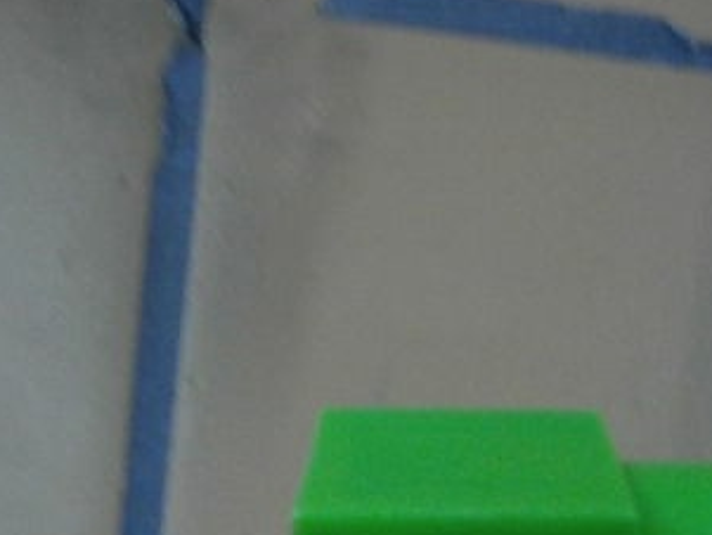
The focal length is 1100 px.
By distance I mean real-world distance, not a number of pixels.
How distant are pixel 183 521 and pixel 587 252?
11.1 cm

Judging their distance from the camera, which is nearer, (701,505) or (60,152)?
(701,505)

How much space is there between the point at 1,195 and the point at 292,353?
7.3 centimetres

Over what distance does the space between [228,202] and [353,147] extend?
3.0 cm

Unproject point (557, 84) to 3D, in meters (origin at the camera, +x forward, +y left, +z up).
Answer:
(0.236, -0.043, 0.040)

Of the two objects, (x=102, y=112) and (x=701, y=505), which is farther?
(x=102, y=112)

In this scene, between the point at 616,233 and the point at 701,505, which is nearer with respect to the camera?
the point at 701,505

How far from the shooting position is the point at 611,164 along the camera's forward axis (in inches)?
9.33

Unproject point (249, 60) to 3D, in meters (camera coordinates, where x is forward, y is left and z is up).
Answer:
(0.241, 0.023, 0.045)

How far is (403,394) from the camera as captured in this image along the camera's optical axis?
0.814 feet

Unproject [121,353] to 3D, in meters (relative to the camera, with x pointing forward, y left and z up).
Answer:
(0.253, 0.052, -0.019)

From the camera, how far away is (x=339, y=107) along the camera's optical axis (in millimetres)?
241

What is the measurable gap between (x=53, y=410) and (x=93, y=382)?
0.012m

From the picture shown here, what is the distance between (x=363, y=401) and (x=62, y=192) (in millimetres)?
81

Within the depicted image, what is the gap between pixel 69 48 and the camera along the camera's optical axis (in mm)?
244

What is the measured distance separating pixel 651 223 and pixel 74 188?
0.127 metres

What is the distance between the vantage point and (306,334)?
0.248m

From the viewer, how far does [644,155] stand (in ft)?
0.774

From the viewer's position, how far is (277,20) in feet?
0.785

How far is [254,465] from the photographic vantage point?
0.253m

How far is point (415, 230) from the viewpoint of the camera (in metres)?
0.243
